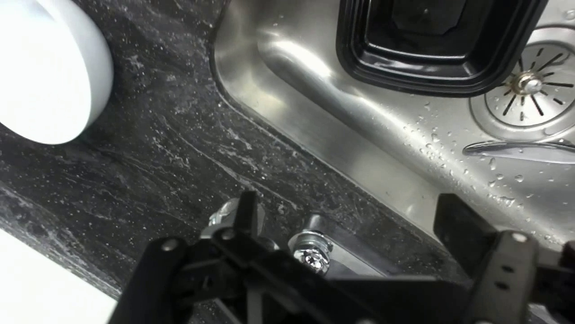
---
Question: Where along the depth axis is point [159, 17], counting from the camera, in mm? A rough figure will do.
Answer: 237

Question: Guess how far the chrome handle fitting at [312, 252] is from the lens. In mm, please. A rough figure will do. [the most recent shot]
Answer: 265

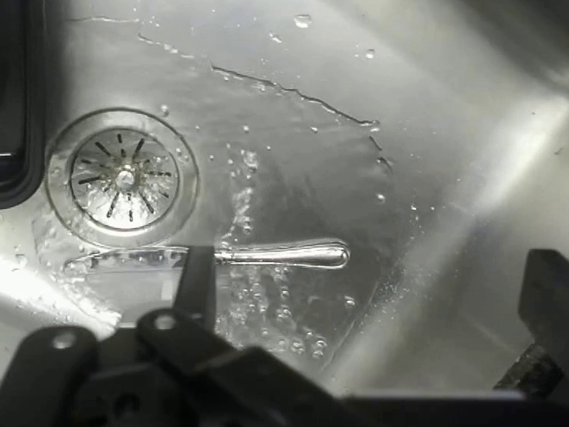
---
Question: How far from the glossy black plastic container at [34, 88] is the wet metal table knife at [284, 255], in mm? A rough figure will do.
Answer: 226

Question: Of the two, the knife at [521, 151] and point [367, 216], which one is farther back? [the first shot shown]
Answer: knife at [521, 151]

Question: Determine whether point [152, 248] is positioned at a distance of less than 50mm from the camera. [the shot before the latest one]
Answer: No

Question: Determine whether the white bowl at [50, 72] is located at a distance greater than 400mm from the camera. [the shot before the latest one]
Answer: No

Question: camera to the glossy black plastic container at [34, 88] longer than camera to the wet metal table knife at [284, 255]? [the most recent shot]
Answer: No

